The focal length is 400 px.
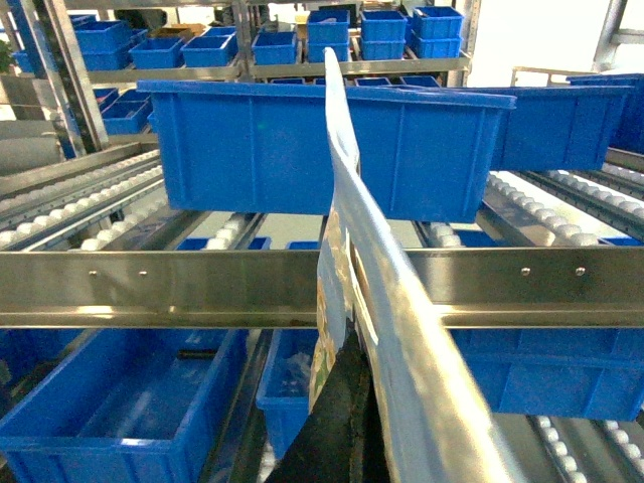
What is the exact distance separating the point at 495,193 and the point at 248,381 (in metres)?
0.753

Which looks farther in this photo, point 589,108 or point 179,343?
point 179,343

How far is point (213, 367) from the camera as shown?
87.2cm

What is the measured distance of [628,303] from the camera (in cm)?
43.7

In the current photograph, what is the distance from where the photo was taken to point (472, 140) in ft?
1.676

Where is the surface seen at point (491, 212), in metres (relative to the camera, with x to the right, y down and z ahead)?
(0.259, -0.061, 0.661)

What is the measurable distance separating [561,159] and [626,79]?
1.082ft

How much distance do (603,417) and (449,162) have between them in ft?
2.258

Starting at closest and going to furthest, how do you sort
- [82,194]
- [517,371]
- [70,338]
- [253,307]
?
1. [253,307]
2. [517,371]
3. [82,194]
4. [70,338]

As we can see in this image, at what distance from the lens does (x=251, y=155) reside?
0.529 m

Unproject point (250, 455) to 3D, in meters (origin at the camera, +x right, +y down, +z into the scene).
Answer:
(-0.177, 0.439, 0.858)

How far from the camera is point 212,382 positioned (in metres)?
0.841

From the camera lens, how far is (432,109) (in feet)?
1.616

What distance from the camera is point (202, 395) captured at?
789mm

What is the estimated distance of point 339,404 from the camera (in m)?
0.070

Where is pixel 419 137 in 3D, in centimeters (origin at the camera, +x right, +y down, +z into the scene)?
(10.9, -14.2, 51.0)

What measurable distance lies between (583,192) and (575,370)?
1.135 feet

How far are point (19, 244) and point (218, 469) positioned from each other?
0.562m

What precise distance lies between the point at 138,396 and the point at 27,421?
0.263 meters

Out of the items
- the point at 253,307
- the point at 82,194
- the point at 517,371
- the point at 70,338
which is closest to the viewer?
the point at 253,307

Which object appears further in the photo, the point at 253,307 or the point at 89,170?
the point at 89,170

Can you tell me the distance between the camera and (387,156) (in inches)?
20.43

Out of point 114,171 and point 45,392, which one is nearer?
point 45,392
